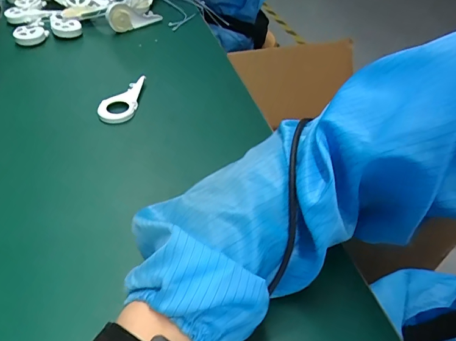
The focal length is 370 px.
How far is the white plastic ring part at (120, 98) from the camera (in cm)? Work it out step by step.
Opposite edges: (96, 110), (145, 80)
Actual size ~ 7.4 cm
Apparent size = sqrt((145 - 96)**2 + (110 - 80)**2) = 57 px
Distance = focal length * actual size / apparent size = 370 * 7.4 / 57 = 48.0 cm
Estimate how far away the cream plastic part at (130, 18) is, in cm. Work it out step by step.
Opposite edges: (112, 29), (161, 15)
Actual size ~ 8.3 cm
Apparent size = sqrt((161 - 112)**2 + (29 - 15)**2) = 51 px
Distance = focal length * actual size / apparent size = 370 * 8.3 / 51 = 60.2 cm
